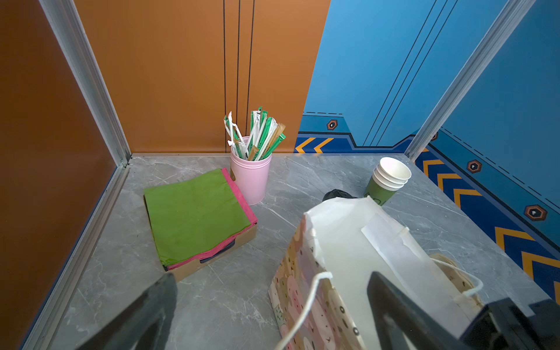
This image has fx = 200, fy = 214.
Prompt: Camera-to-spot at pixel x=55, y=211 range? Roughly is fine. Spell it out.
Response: Forty-one centimetres.

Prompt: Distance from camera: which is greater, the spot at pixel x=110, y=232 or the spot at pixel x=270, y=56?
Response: The spot at pixel x=270, y=56.

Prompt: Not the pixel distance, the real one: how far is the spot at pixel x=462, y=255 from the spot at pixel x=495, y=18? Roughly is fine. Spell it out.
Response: Seventy-one centimetres.

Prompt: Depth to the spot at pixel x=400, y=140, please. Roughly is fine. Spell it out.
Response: Ninety-one centimetres.

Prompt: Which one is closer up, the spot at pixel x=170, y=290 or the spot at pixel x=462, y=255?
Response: The spot at pixel x=170, y=290.

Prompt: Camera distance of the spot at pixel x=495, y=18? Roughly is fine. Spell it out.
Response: Sixty-three centimetres.

